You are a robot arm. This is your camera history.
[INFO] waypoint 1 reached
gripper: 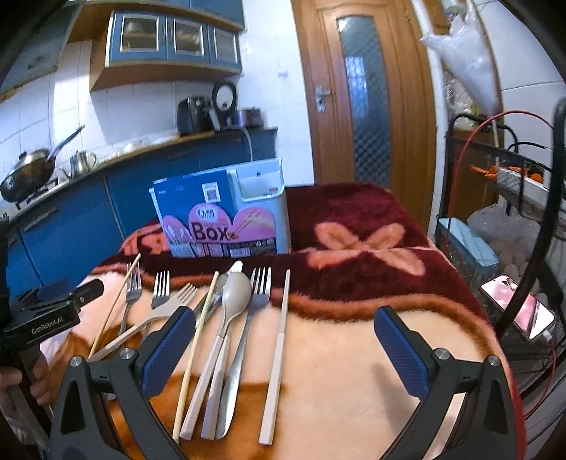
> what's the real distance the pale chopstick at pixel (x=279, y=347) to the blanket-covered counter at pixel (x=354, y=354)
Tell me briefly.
approx 6 centimetres
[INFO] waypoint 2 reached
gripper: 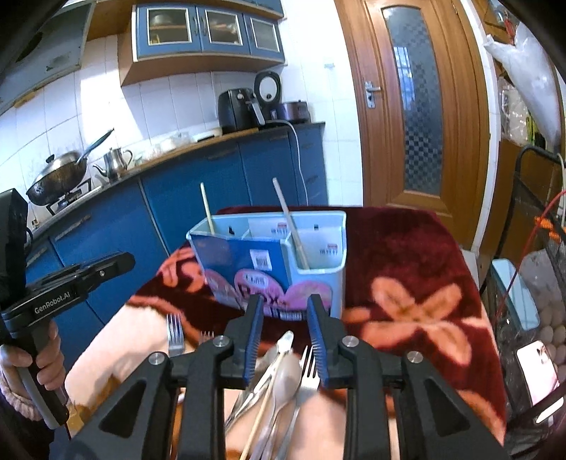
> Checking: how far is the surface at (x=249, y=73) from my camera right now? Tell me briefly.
Maybe 129 centimetres.
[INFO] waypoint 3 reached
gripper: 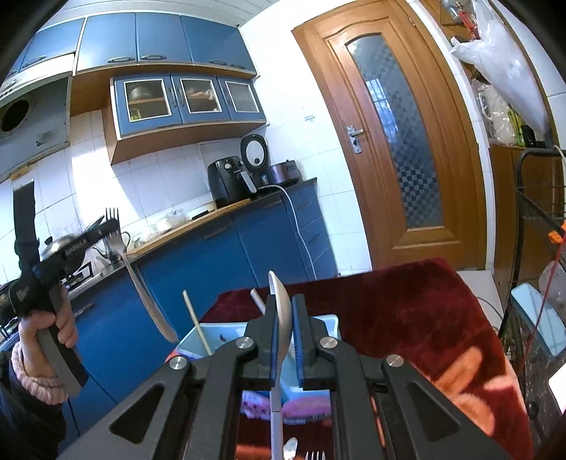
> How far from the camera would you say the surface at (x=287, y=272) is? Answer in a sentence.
That's 121 centimetres.
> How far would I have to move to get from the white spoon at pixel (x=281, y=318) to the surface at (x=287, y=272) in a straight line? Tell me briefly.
Best guess: 112 centimetres.
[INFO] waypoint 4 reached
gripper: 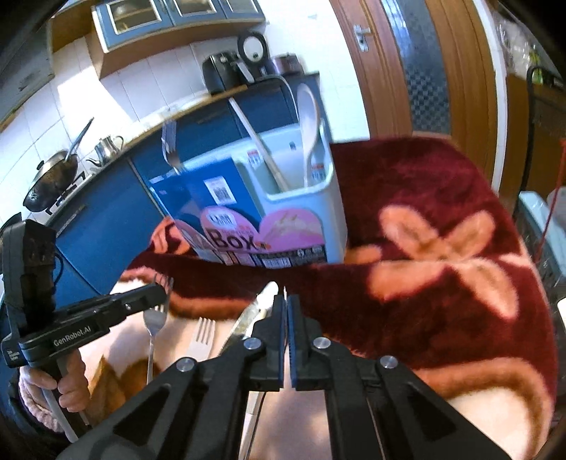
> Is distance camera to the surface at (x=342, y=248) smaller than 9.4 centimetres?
no
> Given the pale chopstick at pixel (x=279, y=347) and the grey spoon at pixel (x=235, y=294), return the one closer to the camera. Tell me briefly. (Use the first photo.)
The pale chopstick, it seems.
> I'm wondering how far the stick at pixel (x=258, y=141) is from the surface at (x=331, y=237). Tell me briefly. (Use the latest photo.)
Around 11 centimetres.
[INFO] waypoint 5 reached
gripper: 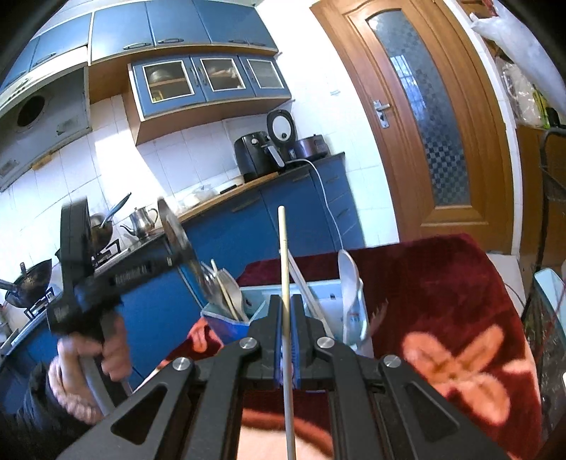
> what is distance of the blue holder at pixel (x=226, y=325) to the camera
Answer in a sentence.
That's 21 centimetres.
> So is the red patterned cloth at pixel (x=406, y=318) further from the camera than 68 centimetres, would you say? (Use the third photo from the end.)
no
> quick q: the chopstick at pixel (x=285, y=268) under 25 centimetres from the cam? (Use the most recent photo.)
yes
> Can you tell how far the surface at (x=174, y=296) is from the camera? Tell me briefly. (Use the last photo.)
69 centimetres.
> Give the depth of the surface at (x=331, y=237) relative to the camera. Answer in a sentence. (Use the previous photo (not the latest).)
It's about 18 centimetres away.
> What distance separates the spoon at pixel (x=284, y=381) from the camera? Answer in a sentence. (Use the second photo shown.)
It's 17 centimetres away.
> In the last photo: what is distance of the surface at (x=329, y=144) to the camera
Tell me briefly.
Somewhere near 141 centimetres.
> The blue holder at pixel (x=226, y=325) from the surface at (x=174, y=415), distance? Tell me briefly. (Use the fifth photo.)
~17 centimetres
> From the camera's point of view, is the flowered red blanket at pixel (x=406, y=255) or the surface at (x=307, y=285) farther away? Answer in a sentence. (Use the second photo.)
The flowered red blanket at pixel (x=406, y=255) is the more distant one.
